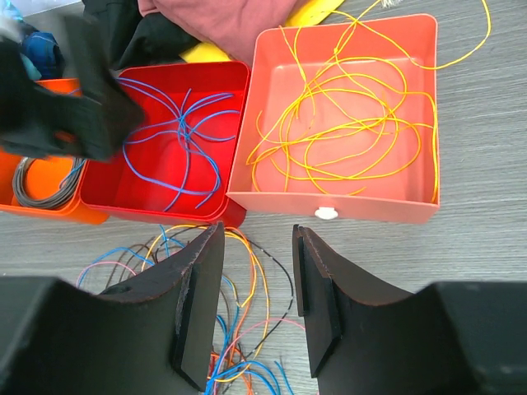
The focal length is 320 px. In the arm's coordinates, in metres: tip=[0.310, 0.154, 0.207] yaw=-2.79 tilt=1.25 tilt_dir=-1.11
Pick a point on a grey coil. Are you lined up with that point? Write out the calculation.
Grey coil: pixel (62, 195)
Where the gripper would land if it went straight down: (320, 279)
Offset right in the image ≈ -0.331 m
Offset up in the image ≈ 0.114 m
Image right, in the arm's axes = (cos(yaw), sin(yaw)) = (cos(-2.79), sin(-2.79)) = (-0.939, -0.344)
Image up, in the arm's axes = (-sin(yaw), cos(yaw)) = (0.344, -0.939)
Move = offset right · image right + offset up · image up = -0.331 · (-0.939, -0.344) + 0.114 · (0.344, -0.939) = (0.350, 0.007) m
New position = tip + move = (0.310, 0.154) + (0.350, 0.007) = (0.660, 0.161) m
Distance to move = √(0.350² + 0.007²) = 0.350 m
Lined up (within 0.02 m)? 0.350 ≥ 0.02, so no
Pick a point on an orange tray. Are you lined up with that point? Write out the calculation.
Orange tray: pixel (46, 173)
Where the gripper would land if it went straight down: (320, 279)
Offset right in the image ≈ -0.384 m
Offset up in the image ≈ 0.157 m
Image right, in the arm's axes = (cos(yaw), sin(yaw)) = (cos(-2.79), sin(-2.79)) = (-0.939, -0.344)
Image up, in the arm's axes = (-sin(yaw), cos(yaw)) = (0.344, -0.939)
Move = offset right · image right + offset up · image up = -0.384 · (-0.939, -0.344) + 0.157 · (0.344, -0.939) = (0.415, -0.015) m
New position = tip + move = (0.310, 0.154) + (0.415, -0.015) = (0.725, 0.139) m
Distance to move = √(0.415² + (-0.015)²) = 0.415 m
Lined up (within 0.02 m)? 0.415 ≥ 0.02, so no
